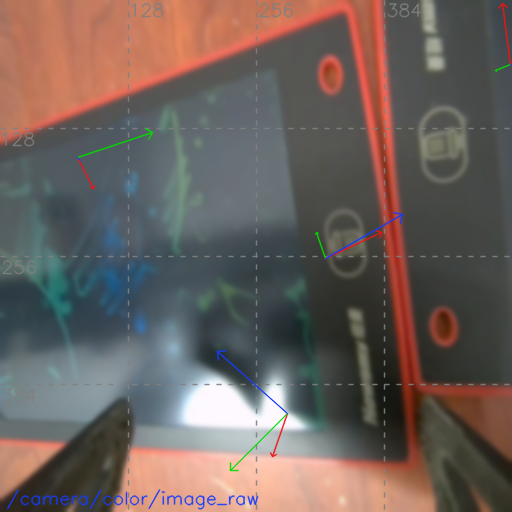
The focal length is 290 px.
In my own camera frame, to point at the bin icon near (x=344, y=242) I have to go up.
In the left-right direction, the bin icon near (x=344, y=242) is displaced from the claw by 21 mm to the right.
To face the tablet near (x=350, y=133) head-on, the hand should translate 22 mm to the right and 79 mm up.
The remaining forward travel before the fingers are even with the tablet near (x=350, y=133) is 37 mm.
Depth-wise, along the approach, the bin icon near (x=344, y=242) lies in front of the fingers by 24 mm.
